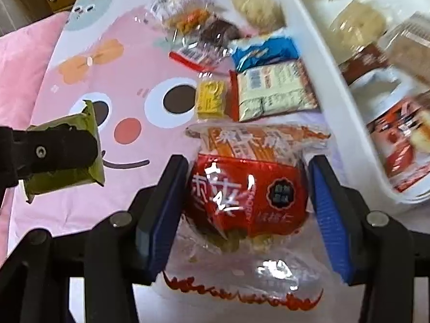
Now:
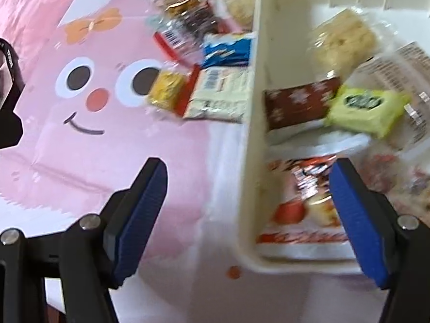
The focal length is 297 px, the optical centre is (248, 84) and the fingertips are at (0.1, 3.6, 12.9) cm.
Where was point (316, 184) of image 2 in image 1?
[409, 127]
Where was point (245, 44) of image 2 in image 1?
[275, 42]
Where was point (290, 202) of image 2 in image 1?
[394, 153]
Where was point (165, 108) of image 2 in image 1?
[219, 116]
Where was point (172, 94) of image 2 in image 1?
[221, 100]
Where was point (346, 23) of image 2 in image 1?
[360, 9]
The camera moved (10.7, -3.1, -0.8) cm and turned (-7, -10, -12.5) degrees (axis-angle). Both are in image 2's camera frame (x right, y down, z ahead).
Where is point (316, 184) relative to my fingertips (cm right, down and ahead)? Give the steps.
Match in image 1: (409, 127)
Lens distortion: too large to triangulate
Estimated depth ≈ 20.2 cm
Right of the camera ≈ 4.9 cm
Down from the camera ≈ 7.2 cm
Offset = (right, down, depth) - fingertips = (4.9, 7.2, 20.2) - (0.1, 3.6, 12.9) = (4.8, 3.6, 7.3) cm
Between the fingers? no
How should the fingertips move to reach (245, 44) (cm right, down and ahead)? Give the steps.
Match in image 1: (275, 42)
Lens distortion: small
Corrected for the turn = (275, 42) rotated by (7, 10, 12.5) degrees = (343, 15)
Shift in x = 343 - 245 = 98 px
Pixels from centre = 343 - 248 = 95 px
Depth = (focal length × move right - pixels from centre × move ahead) / shift = (297 × 10.7 - 95 × (-0.8)) / 98 = (3177.9 - (-76)) / 98 = 3253.9 / 98 = 33.2 cm
Right of the camera = (x - centre x) × depth / focal length = (245 - 248) × 33.2 / 297 = -0.3 cm
Down from the camera = (y - centre y) × depth / focal length = (44 - 84) × 33.2 / 297 = -4.5 cm
Offset = (right, down, depth) - fingertips = (-0.3, -4.5, 33.2) - (0.1, 3.6, 12.9) = (-0.4, -8.1, 20.3) cm
Between the fingers? no
